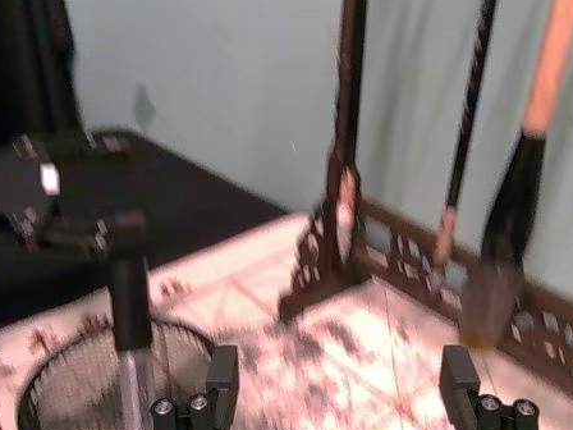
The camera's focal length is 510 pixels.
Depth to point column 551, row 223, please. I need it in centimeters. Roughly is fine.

It's 38 centimeters away.

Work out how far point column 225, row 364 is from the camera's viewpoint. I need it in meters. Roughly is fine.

Roughly 0.16 meters.

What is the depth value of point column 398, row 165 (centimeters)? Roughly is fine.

The depth is 48 centimeters.

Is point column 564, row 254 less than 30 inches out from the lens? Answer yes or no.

yes

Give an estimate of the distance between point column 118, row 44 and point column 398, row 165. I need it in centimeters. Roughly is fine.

Approximately 54 centimeters.

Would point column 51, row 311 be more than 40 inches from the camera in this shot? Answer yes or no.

no

